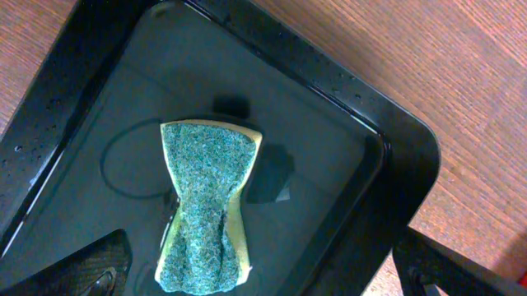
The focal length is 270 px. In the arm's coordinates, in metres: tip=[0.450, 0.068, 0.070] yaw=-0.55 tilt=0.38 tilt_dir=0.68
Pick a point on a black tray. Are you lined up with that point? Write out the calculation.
Black tray: pixel (176, 61)
Spot straight below the gripper: (246, 190)
Gap right in the image ≈ -0.042 m
Gap up in the image ≈ 0.078 m
Image right, in the arm's axes = (cos(yaw), sin(yaw)) = (cos(-0.55), sin(-0.55)) = (0.853, -0.523)
Image up, in the arm's axes = (-sin(yaw), cos(yaw)) = (0.523, 0.853)
Move = gap right × image right + gap up × image up = -0.042 × (0.853, -0.523) + 0.078 × (0.523, 0.853) = (0.005, 0.088) m
Goal = tip + move = (0.450, 0.068) + (0.005, 0.088) = (0.455, 0.156) m
Length of the move = √(0.005² + 0.088²) = 0.088 m
Lined up (within 0.02 m)? 0.088 ≥ 0.02, so no
